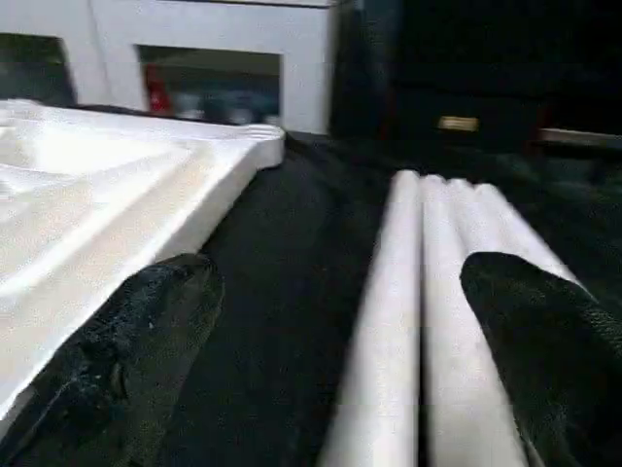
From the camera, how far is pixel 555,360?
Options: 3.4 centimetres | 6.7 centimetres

6.7 centimetres

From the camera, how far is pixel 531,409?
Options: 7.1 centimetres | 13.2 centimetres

7.1 centimetres

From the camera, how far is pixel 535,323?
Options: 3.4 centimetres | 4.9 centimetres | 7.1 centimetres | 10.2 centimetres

7.1 centimetres

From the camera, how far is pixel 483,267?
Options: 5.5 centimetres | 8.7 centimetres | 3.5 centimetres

8.7 centimetres

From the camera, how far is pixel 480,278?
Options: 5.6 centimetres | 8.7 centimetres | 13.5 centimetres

8.7 centimetres

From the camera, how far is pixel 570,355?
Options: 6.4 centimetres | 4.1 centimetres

6.4 centimetres

